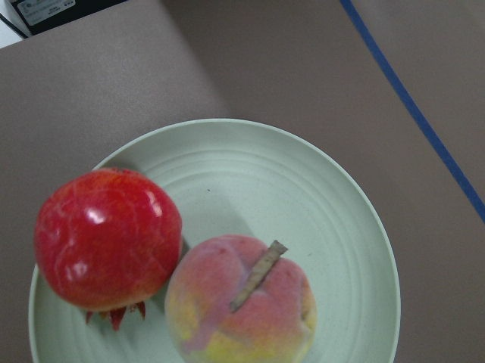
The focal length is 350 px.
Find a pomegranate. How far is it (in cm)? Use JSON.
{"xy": [106, 239], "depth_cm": 17.0}
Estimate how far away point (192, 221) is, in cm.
24.8
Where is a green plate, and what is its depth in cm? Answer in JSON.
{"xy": [326, 220], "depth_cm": 25.6}
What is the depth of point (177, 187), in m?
0.250
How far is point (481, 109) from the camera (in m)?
0.317
